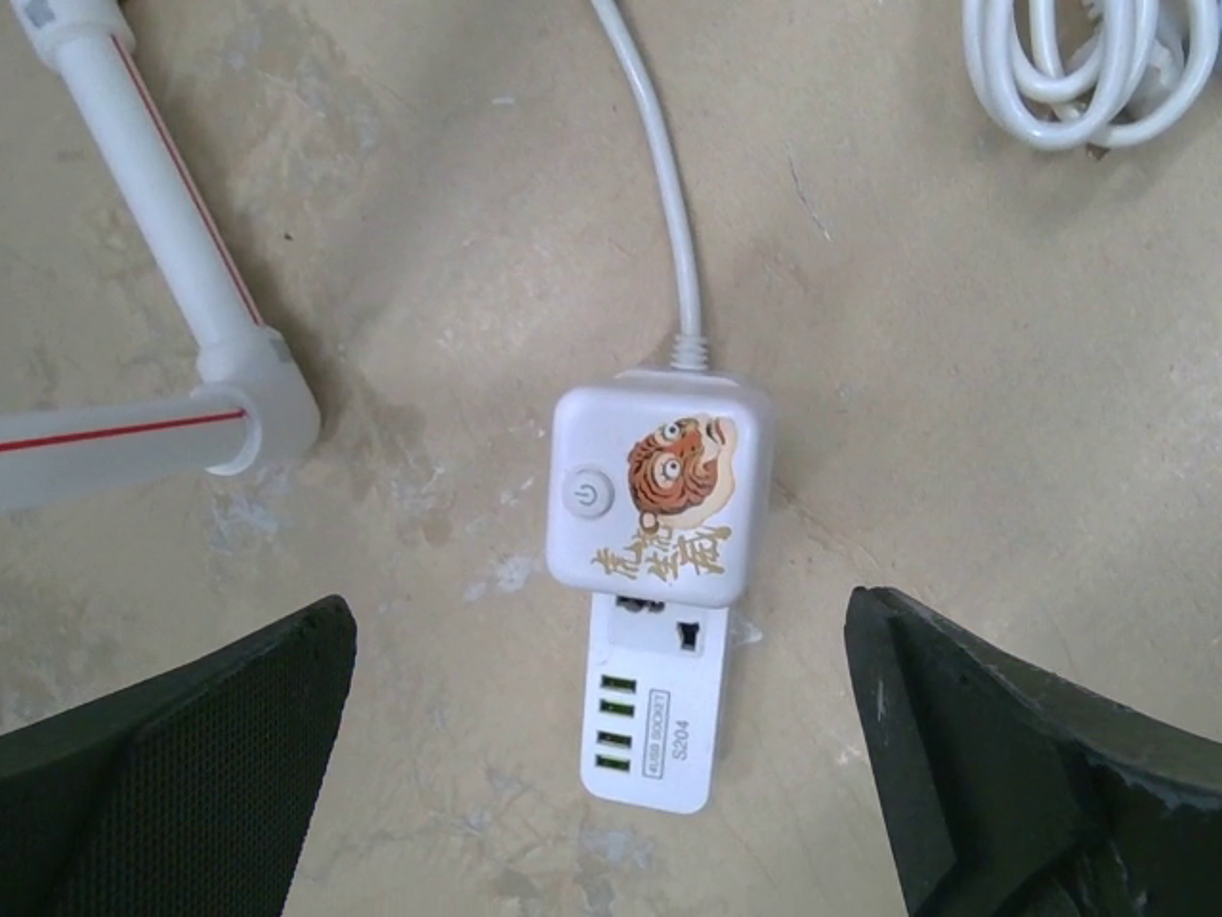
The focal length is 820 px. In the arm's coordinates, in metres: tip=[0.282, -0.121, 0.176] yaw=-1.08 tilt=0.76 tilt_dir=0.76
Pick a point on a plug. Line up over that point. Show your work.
Plug: pixel (663, 434)
Where the gripper would land: (688, 528)
Gap right in the picture ≈ -0.006 m
Gap up in the picture ≈ 0.025 m
Picture right, in the arm's axes = (cos(yaw), sin(yaw)) = (cos(-1.08), sin(-1.08)) = (0.471, -0.882)
Picture up, in the arm's axes = (-sin(yaw), cos(yaw)) = (0.882, 0.471)
Move = gap right × picture right + gap up × picture up = -0.006 × (0.471, -0.882) + 0.025 × (0.882, 0.471) = (0.019, 0.017) m
New position = tip + move = (0.282, -0.121) + (0.019, 0.017) = (0.301, -0.104) m
Distance to move = √(0.019² + 0.017²) = 0.025 m
Lined up already (within 0.02 m)? 0.025 ≥ 0.02, so no
